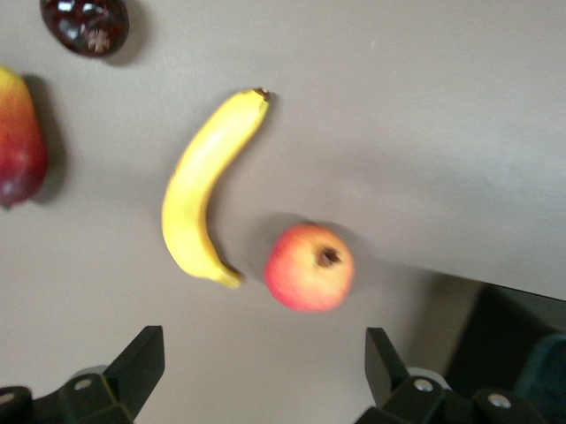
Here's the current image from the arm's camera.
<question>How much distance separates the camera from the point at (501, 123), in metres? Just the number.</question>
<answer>0.31</answer>
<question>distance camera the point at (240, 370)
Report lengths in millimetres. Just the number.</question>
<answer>392</answer>
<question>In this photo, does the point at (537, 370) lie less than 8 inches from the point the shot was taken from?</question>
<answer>No</answer>
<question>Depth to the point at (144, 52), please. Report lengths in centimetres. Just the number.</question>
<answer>31</answer>
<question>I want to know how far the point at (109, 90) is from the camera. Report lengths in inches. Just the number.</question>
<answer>12</answer>
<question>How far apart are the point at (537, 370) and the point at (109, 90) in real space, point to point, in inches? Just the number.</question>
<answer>17</answer>
